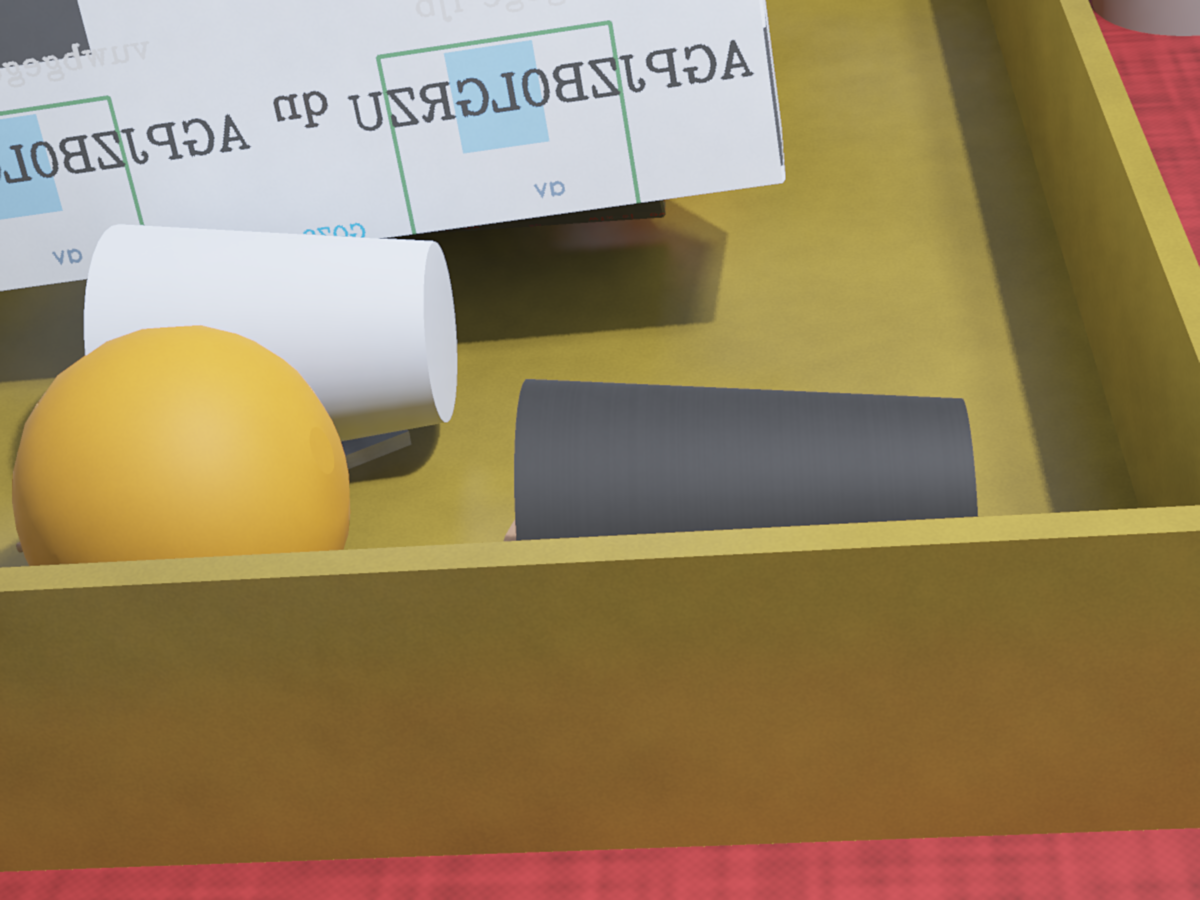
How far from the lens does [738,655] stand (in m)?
0.379

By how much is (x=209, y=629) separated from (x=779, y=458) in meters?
0.121

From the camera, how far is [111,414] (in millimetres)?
426

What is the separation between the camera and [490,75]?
1.708 feet

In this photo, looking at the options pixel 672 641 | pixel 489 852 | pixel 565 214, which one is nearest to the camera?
pixel 672 641

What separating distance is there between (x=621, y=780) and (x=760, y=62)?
207 millimetres

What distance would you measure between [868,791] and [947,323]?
0.203 meters

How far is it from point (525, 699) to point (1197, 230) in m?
0.312

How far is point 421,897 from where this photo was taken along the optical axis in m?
0.404

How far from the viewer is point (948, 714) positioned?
0.384 m

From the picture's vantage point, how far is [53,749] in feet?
1.317

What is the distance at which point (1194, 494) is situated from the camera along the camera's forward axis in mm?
415

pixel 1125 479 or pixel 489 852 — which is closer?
pixel 489 852

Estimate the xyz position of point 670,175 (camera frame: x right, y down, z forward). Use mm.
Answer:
(19, -73, 528)

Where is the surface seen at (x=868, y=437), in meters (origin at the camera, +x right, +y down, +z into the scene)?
(0.056, -0.003, 0.412)

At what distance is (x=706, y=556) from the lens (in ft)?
1.200

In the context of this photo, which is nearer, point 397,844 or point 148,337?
point 397,844

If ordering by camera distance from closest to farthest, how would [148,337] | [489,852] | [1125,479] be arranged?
[489,852] < [148,337] < [1125,479]

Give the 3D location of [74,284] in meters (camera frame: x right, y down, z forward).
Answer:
(-0.170, -0.054, 0.639)

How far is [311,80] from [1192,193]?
0.280 meters

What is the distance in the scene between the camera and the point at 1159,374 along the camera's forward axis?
44.7 centimetres

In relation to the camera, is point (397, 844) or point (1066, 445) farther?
point (1066, 445)
